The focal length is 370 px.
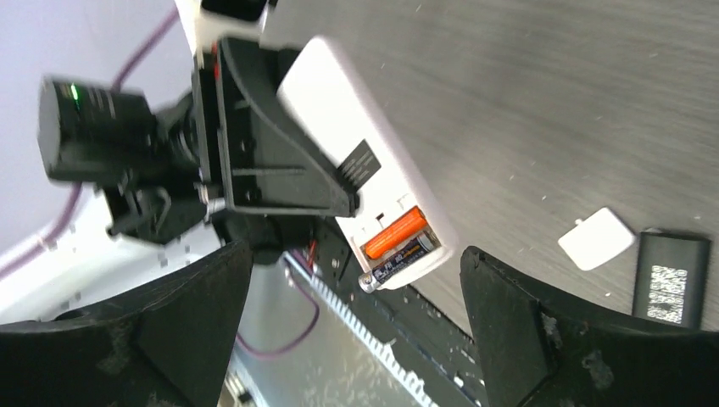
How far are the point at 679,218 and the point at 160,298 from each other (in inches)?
13.14

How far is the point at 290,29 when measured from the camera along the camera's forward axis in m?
0.549

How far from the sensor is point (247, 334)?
76.8 centimetres

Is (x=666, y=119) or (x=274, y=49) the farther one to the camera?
(x=666, y=119)

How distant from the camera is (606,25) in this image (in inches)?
11.07

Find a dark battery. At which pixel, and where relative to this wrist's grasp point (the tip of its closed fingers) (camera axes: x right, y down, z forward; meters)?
[404,257], offset (0.023, 0.008, 0.024)

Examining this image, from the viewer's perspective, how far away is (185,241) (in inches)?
17.21

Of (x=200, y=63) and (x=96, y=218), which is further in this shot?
(x=96, y=218)

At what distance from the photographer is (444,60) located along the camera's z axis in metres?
0.381

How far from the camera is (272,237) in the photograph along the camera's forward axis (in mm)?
489

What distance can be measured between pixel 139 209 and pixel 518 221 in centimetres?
33.8

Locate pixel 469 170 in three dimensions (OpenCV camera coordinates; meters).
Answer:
(0.111, -0.035, 0.378)

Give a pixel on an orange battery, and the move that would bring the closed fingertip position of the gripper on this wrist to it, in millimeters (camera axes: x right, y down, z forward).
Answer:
(395,233), offset (19, -3, 26)

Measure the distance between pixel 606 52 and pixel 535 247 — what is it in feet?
0.560

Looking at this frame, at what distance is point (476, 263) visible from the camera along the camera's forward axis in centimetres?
12.1

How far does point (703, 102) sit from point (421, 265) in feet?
0.797

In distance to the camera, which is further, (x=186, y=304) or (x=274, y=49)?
(x=274, y=49)

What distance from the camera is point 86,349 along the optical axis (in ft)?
0.192

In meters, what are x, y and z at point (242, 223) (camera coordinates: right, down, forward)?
(-0.152, 0.024, 0.467)
